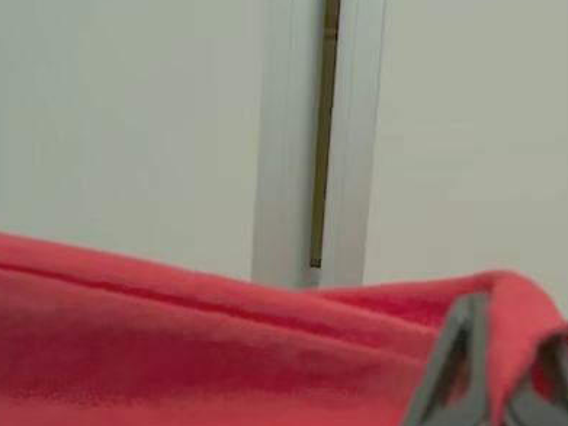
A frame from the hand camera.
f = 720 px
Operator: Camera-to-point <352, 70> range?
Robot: roughly 52.2cm
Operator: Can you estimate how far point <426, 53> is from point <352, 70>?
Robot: roughly 5.5cm
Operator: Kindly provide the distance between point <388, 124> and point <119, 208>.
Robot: roughly 21.5cm
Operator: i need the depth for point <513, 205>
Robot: roughly 47.4cm
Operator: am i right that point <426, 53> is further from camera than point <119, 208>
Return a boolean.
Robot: false
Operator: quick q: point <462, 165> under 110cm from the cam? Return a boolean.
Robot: true
